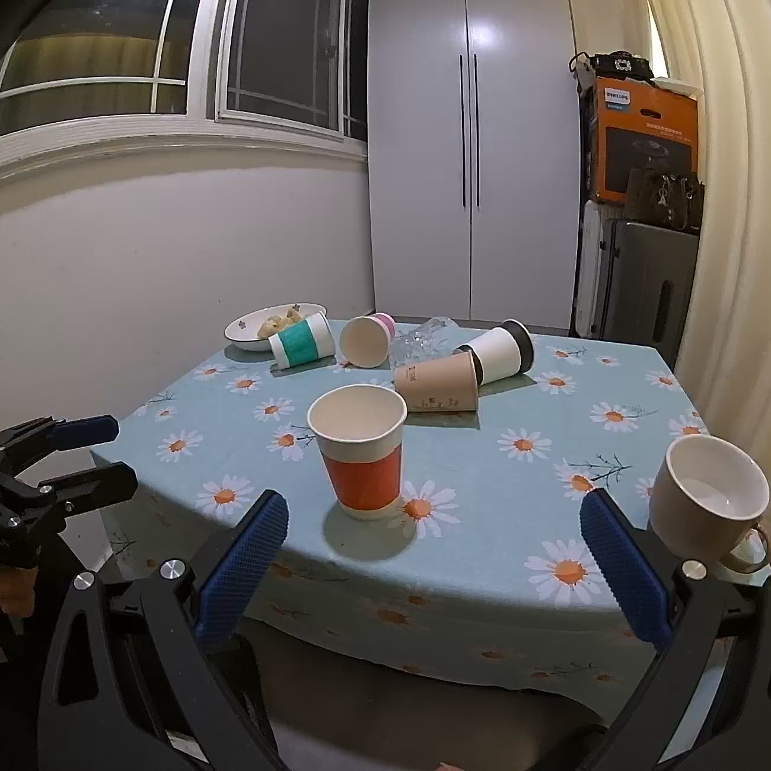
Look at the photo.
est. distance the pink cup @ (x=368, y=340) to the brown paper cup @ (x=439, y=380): 17.1cm
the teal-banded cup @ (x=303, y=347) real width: 6.3cm
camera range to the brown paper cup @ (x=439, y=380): 38.6cm
